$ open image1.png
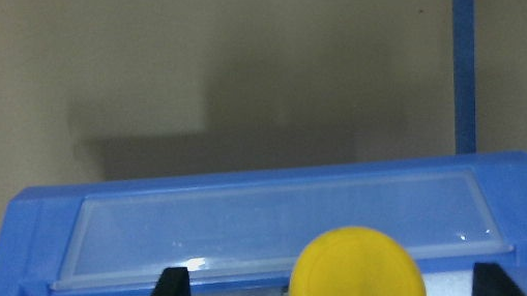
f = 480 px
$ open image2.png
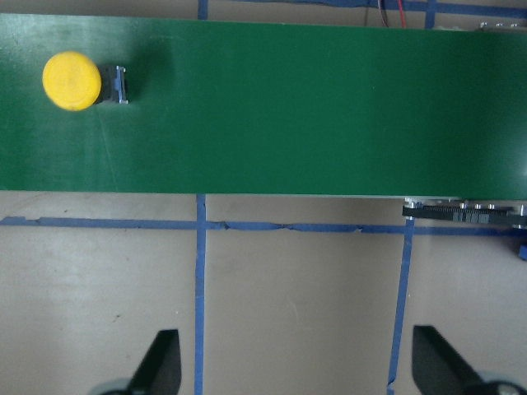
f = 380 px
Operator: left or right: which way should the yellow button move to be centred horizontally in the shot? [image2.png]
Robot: right
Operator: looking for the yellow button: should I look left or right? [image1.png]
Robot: right
